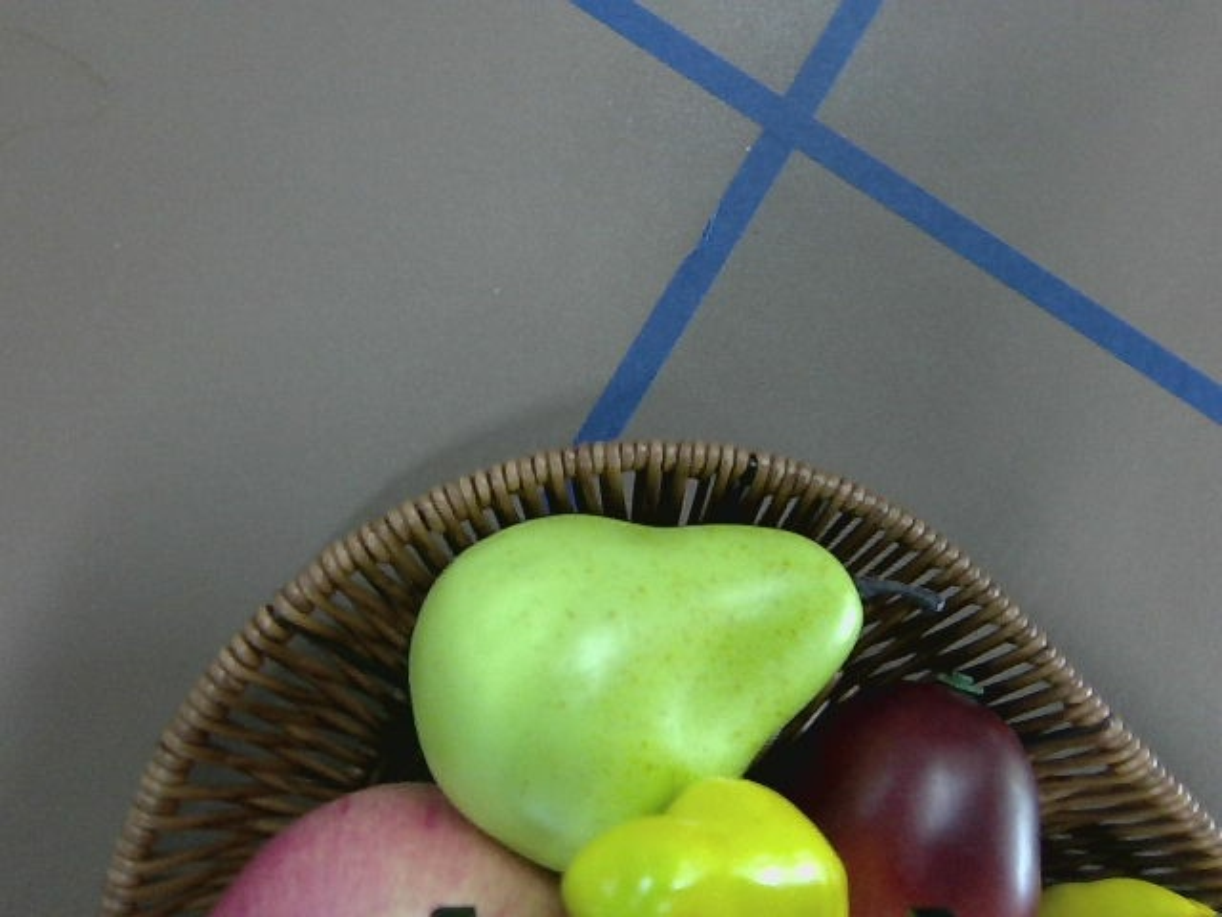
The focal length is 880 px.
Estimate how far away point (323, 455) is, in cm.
23.1
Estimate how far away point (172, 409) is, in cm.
22.7
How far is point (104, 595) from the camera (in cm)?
22.4
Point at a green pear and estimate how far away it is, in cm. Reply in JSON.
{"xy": [604, 663], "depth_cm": 16.0}
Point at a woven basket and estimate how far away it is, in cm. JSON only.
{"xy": [294, 721], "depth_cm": 20.4}
